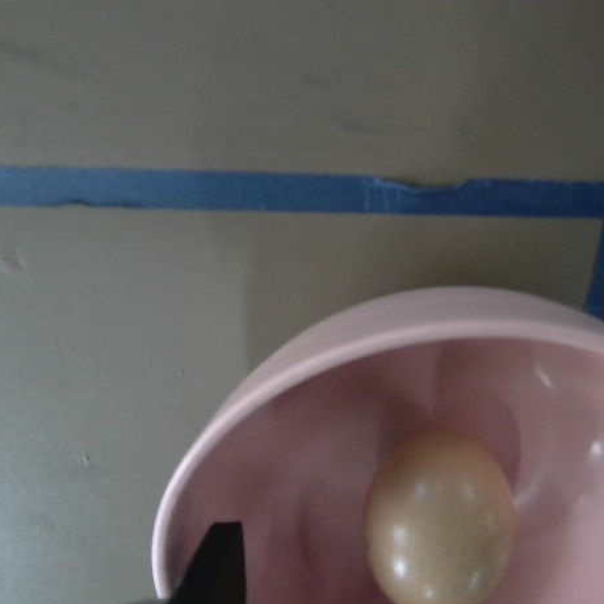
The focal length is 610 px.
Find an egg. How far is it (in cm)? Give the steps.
Location: (439, 508)
Edges: (365, 526), (515, 526)
Span in pixels = 515 - 365 = 150 px
Real span ≈ 4.1 cm
Distance = focal length · real span / span in pixels = 610 · 4.1 / 150 = 16.7 cm
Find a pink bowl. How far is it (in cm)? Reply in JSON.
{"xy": [602, 433], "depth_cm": 16.4}
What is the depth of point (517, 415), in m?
0.176
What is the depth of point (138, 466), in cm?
18.9
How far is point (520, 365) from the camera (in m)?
0.162
